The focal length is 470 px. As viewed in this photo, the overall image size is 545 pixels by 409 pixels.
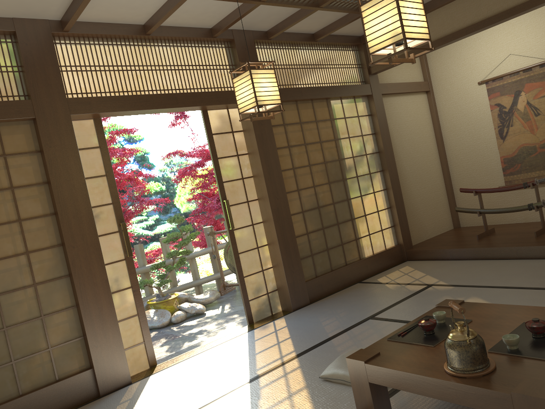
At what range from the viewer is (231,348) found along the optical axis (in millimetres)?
4170

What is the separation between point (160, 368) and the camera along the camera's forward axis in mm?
4081

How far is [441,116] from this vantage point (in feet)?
23.0

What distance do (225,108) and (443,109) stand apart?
3667mm

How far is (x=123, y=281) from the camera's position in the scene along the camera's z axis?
13.5ft

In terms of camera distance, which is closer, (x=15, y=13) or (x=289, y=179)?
(x=15, y=13)

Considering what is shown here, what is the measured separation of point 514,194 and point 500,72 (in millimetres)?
1635

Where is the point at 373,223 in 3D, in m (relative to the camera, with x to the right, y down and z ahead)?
(1.30, 0.24, 6.04)

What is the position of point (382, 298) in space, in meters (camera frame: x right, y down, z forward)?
(1.10, 0.94, 4.71)

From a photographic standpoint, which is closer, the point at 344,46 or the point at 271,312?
the point at 271,312

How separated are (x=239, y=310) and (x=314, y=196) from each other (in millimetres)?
1755

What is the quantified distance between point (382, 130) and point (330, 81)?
0.99 m

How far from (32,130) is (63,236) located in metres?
0.86

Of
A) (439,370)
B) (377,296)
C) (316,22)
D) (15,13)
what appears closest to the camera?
(439,370)

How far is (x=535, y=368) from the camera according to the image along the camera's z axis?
6.50ft

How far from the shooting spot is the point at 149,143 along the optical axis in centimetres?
1085

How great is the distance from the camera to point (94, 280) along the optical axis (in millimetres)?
3756

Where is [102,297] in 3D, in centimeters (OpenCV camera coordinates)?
(-136, 75, 378)

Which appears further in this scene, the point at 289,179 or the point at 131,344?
the point at 289,179

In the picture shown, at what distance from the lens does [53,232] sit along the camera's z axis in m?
3.69

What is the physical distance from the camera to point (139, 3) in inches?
150

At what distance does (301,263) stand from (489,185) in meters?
3.22

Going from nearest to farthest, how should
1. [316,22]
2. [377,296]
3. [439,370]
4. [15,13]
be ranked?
1. [439,370]
2. [15,13]
3. [377,296]
4. [316,22]
